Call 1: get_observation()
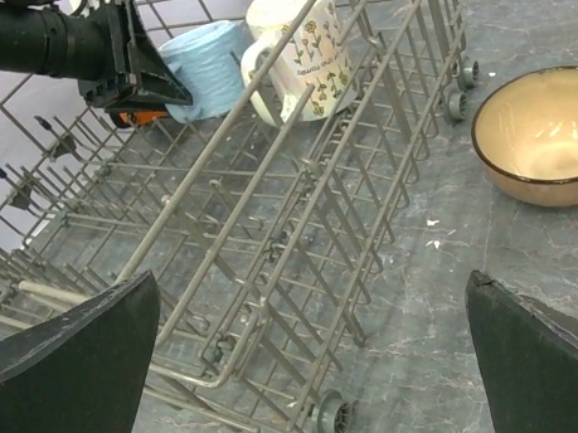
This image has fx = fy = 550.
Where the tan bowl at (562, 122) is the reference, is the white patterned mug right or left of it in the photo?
Left
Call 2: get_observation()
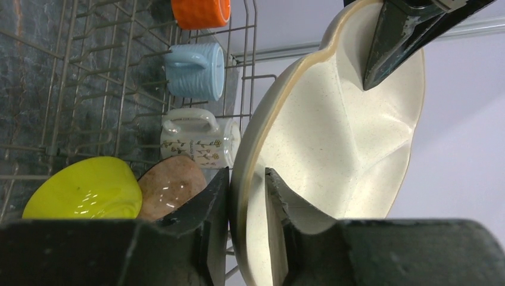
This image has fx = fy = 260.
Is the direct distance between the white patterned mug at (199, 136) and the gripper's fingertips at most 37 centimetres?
Yes
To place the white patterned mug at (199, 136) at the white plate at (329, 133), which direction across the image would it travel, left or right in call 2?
Right
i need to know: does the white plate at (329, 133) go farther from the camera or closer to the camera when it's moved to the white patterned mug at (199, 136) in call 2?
Farther
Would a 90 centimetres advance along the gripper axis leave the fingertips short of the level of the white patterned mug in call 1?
No
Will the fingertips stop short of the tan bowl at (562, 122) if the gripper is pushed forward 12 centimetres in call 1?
Yes
